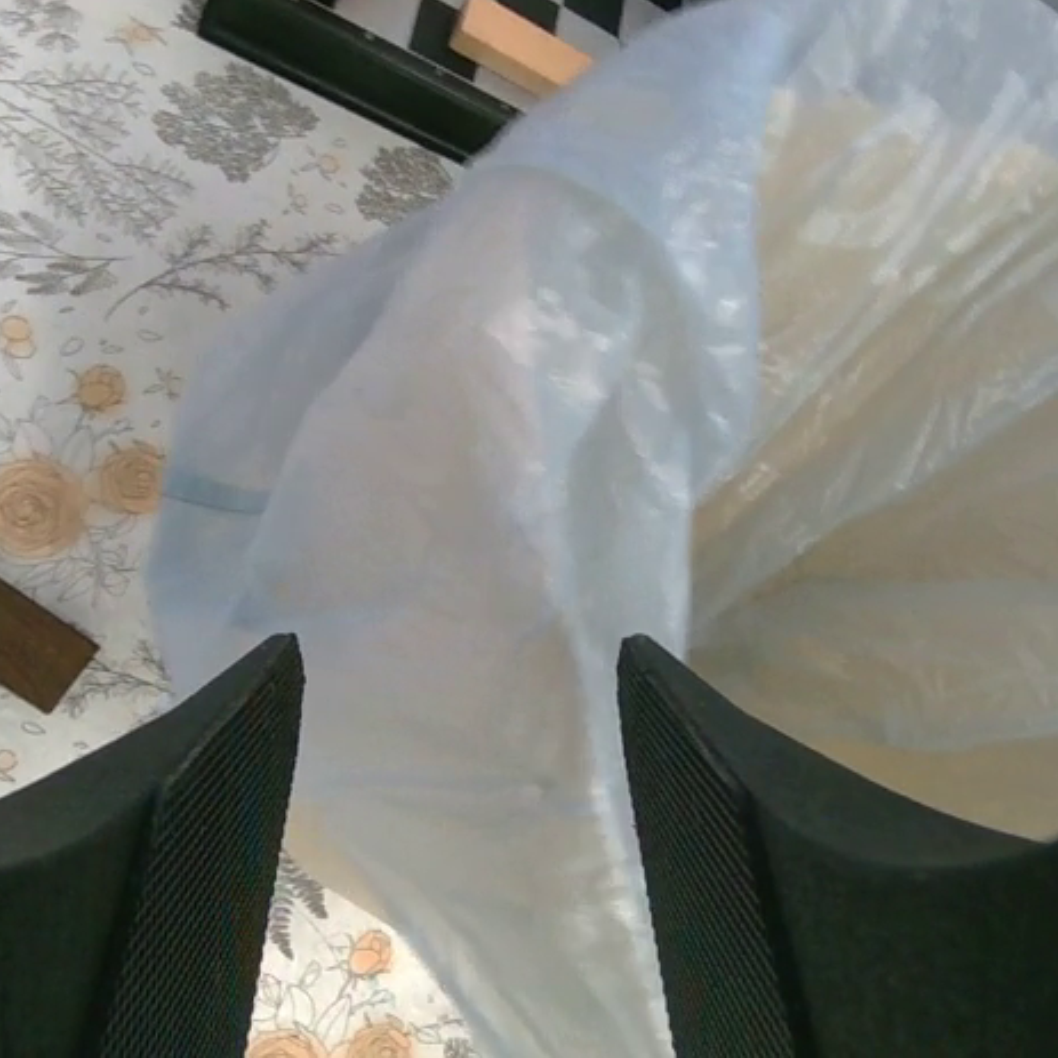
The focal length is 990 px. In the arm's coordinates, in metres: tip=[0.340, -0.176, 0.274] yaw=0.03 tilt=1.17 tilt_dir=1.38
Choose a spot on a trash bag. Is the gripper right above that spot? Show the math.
Trash bag: at (576, 378)
Spot straight below the gripper: (150, 715)
Gap right in the image ≈ 0.023 m
Gap up in the image ≈ 0.048 m
Image right, in the arm's axes = (cos(yaw), sin(yaw)) = (cos(0.03), sin(0.03)) = (1.000, 0.030)
Image up, in the arm's axes = (-sin(yaw), cos(yaw)) = (-0.030, 1.000)
Move = gap right × image right + gap up × image up = 0.023 × (1.000, 0.030) + 0.048 × (-0.030, 1.000) = (0.022, 0.049) m
New position = tip + move = (0.340, -0.176) + (0.022, 0.049) = (0.362, -0.127) m
Distance to move = √(0.022² + 0.049²) = 0.054 m
Lined up (within 0.02 m)? 0.054 ≥ 0.02, so no
